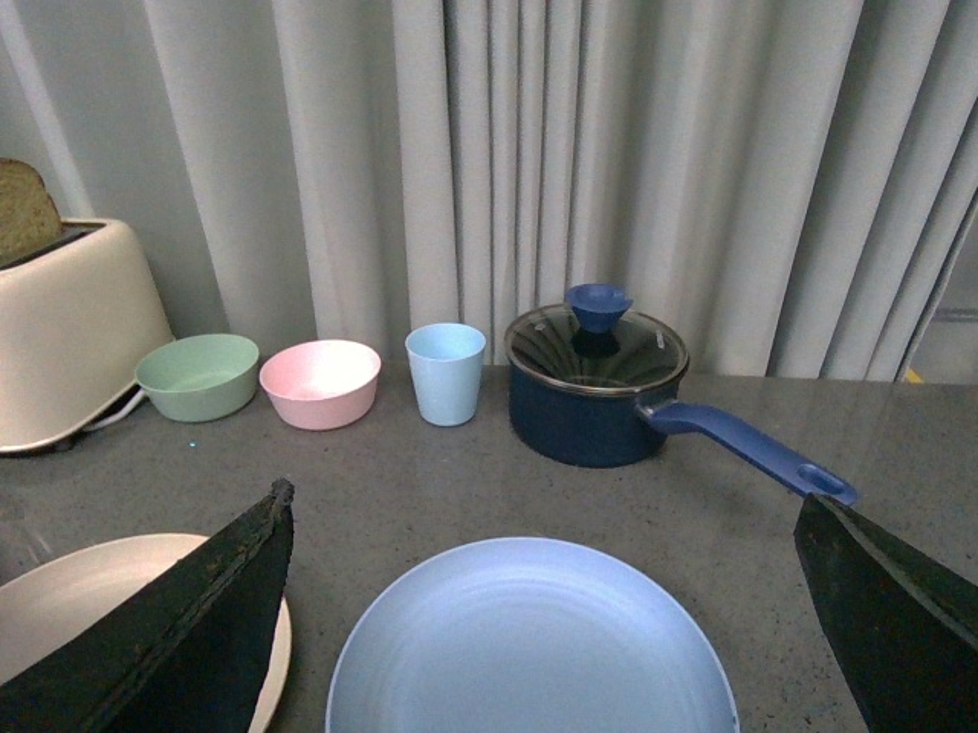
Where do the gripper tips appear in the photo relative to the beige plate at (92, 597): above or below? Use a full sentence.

The gripper tips appear above the beige plate at (92, 597) in the photo.

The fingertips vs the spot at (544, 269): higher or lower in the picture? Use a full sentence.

In the picture, the fingertips appear lower than the spot at (544, 269).

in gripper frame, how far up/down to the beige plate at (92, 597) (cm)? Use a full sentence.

For the arm to point straight at the beige plate at (92, 597), its up/down shift in the gripper's frame is 26 centimetres down.

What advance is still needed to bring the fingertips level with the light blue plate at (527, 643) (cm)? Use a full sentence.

The fingertips would draw level with the light blue plate at (527, 643) after a forward move of 17 centimetres.

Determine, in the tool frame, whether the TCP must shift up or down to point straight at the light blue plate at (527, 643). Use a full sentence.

For pointing at the light blue plate at (527, 643), the required vertical shift in the gripper's frame is down.

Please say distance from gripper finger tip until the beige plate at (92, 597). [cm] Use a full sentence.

The Euclidean distance from the gripper fingertips to the beige plate at (92, 597) is 42 centimetres.

